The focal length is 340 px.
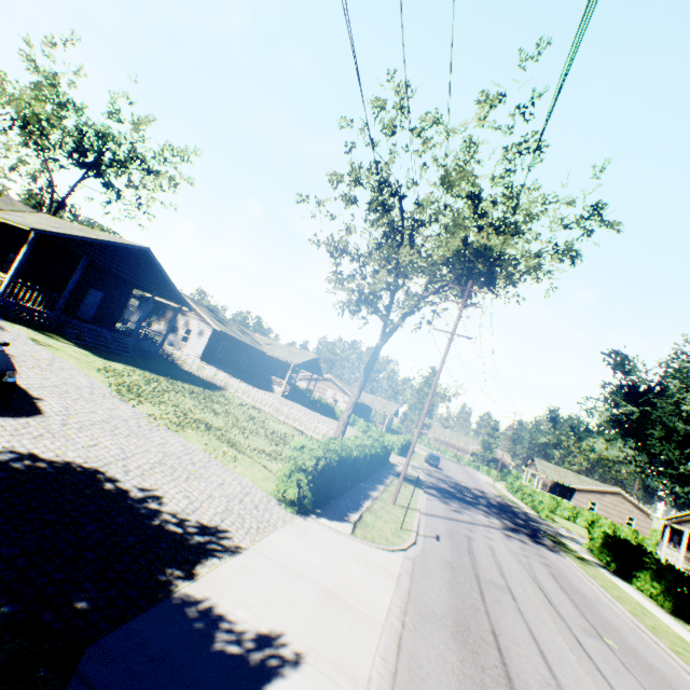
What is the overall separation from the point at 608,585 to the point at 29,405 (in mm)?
25536

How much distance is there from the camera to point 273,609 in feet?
19.6

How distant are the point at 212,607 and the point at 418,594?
549 centimetres

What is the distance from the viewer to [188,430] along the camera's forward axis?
44.2ft

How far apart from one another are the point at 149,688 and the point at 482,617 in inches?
324

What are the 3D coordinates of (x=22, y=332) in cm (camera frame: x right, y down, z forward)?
(-1446, -56, 1545)

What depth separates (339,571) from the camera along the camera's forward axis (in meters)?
8.16

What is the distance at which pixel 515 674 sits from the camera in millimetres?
6992

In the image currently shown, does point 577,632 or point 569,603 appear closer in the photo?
point 577,632

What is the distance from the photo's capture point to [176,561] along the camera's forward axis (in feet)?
20.5

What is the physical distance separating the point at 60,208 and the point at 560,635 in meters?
49.7

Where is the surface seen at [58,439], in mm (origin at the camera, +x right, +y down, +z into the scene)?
(-6903, 2275, 8320)

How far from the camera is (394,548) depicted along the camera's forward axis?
10.9 metres

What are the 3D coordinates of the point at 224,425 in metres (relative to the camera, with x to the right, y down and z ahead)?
(-6.24, 4.17, 17.92)

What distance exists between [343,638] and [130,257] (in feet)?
73.6

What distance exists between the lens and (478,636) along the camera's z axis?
25.8 ft

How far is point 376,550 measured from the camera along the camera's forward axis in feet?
34.0

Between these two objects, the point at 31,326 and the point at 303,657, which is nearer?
the point at 303,657

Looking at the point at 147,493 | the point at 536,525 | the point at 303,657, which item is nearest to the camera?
the point at 303,657

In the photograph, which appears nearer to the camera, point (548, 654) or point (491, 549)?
point (548, 654)

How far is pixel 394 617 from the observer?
23.9ft

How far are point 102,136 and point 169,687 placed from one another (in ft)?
148

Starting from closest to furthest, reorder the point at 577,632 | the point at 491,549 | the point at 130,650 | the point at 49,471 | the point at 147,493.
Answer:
the point at 130,650 → the point at 49,471 → the point at 147,493 → the point at 577,632 → the point at 491,549
